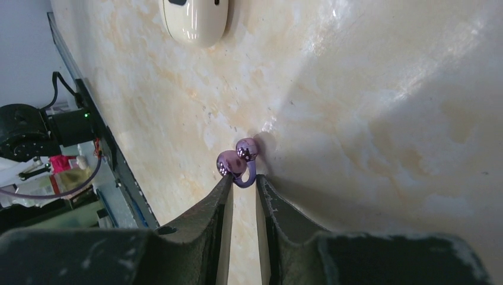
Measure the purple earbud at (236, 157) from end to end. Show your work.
True size ≈ 2.3 cm
Endpoints: (234, 182), (239, 141)
Size in the image = sqrt((239 - 234)^2 + (182 - 141)^2) = 41 px
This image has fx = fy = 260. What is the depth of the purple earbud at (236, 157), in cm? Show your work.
Depth = focal length * true size / size in the image = 260 * 2.3 / 41 = 14.6 cm
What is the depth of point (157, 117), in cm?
25.2
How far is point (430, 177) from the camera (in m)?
0.082
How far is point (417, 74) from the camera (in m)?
0.076
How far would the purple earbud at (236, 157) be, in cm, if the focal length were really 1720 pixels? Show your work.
Depth = focal length * true size / size in the image = 1720 * 2.3 / 41 = 96.5 cm
